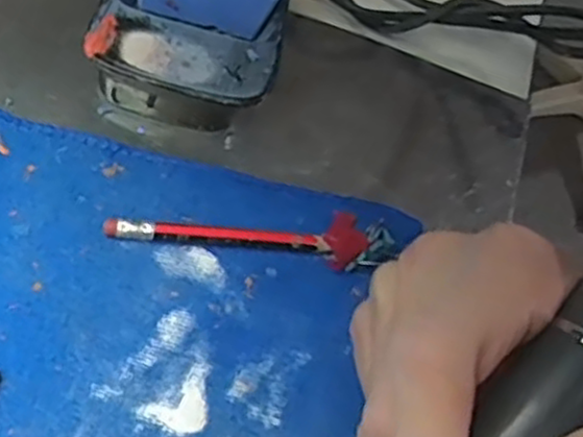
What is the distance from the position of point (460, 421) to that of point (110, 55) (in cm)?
18.2

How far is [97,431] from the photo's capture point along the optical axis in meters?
0.244

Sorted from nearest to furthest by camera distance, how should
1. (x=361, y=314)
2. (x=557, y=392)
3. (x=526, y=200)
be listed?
(x=557, y=392)
(x=361, y=314)
(x=526, y=200)

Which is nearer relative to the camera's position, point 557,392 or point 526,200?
point 557,392

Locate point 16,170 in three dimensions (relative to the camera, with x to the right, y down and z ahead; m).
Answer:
(-0.110, -0.019, 0.277)

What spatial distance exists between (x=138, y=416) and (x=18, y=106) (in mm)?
138

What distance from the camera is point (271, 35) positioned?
1.028 feet

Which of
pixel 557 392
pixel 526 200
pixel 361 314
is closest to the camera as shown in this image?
pixel 557 392

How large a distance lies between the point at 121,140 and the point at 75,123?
0.021 m

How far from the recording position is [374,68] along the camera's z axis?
0.376m

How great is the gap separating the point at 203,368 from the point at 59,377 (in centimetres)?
5.1

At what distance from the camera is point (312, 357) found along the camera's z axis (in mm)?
281

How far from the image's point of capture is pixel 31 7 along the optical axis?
12.71 inches

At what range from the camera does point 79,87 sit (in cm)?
30.7

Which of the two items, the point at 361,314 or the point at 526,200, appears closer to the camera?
the point at 361,314

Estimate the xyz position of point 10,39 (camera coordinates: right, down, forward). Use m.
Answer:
(-0.127, -0.081, 0.310)

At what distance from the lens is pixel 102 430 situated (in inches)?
9.62

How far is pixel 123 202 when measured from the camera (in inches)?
11.29

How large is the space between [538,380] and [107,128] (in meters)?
0.184

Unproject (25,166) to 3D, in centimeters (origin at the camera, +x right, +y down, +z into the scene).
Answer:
(-10.7, -2.0, 27.9)

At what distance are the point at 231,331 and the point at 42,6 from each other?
0.176m

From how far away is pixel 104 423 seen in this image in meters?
0.246
